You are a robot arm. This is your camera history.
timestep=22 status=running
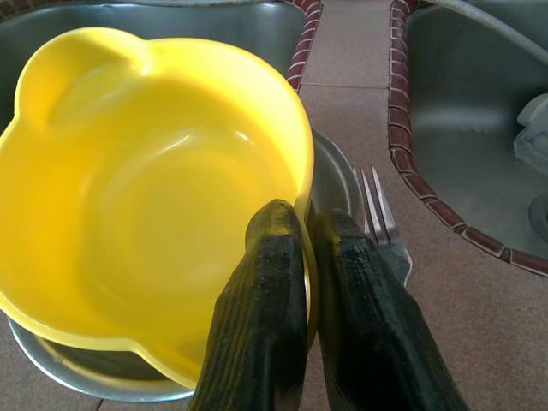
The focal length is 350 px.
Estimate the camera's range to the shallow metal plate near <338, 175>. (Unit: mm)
155 millimetres or so.
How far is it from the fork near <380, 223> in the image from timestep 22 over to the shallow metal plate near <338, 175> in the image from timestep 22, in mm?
It comes to 33 millimetres.
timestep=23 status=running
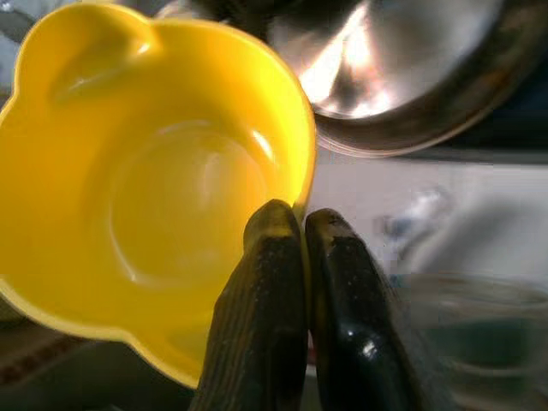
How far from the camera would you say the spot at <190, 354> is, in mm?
Depth: 90 millimetres.
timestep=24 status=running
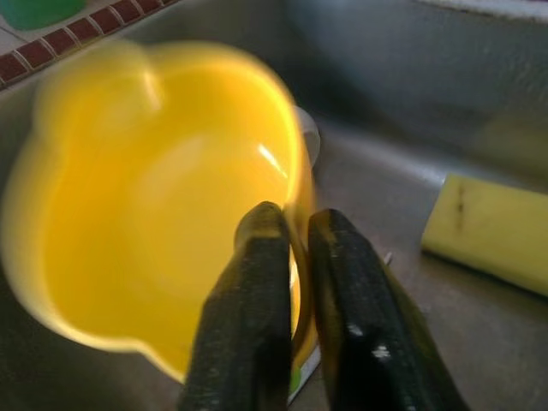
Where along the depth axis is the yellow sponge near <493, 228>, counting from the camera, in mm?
It's about 242 millimetres away.
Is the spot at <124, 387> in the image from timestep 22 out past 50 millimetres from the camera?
yes
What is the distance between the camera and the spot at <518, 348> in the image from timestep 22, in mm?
The spot at <518, 348> in the image from timestep 22 sits about 127 millimetres away.
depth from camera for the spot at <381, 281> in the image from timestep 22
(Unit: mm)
Maybe 64 millimetres.
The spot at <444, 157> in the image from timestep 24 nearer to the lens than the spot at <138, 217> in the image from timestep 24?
no
